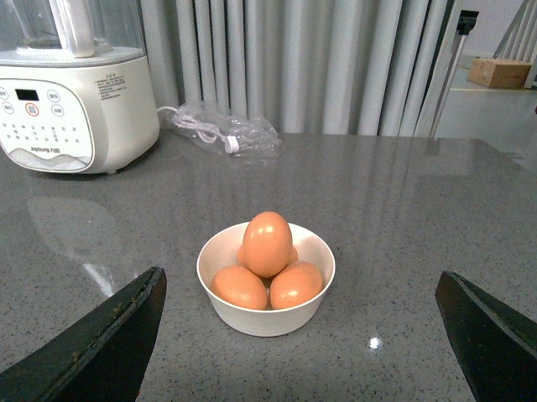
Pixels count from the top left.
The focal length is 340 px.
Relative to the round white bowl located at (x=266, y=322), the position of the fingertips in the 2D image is higher.
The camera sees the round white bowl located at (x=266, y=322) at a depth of 25.5cm.
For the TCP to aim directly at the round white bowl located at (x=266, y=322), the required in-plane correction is 1.0cm left and 13.6cm down.
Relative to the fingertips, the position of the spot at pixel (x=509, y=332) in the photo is lower.
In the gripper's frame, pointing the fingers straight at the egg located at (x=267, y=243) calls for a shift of 1.0cm left and 9.6cm down.
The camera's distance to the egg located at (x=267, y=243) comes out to 27.7cm.
